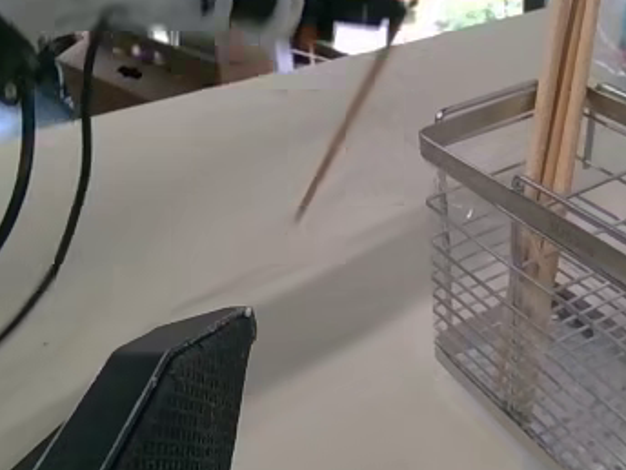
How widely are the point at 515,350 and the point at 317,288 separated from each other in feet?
0.53

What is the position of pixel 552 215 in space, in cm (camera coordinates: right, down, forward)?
(8.0, -0.7, 23.5)

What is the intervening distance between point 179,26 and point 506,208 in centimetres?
18.3

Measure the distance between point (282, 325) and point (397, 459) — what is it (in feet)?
0.39

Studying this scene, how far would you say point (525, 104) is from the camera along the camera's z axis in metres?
0.31

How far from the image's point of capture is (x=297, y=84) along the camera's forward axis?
0.72 m

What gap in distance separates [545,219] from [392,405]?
0.481 feet

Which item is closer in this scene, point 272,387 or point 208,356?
point 208,356

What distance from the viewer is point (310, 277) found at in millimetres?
447

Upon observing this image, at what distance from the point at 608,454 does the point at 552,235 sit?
9.7 cm

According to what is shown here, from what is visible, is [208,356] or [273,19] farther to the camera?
[273,19]

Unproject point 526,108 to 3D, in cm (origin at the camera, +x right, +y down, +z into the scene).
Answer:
(9.4, -5.6, 31.4)

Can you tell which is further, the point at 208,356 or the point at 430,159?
the point at 430,159

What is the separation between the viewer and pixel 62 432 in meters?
0.07

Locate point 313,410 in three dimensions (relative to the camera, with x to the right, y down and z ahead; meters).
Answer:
(0.001, 0.087, 0.353)

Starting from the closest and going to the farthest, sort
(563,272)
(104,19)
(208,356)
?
(208,356), (563,272), (104,19)

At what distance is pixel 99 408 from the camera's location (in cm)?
7.1

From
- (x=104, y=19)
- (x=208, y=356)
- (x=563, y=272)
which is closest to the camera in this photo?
(x=208, y=356)

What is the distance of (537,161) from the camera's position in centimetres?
30.9

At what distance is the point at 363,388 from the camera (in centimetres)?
36.1

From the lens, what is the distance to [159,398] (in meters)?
0.07

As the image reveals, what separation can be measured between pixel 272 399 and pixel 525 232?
0.17m

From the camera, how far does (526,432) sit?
0.31 meters
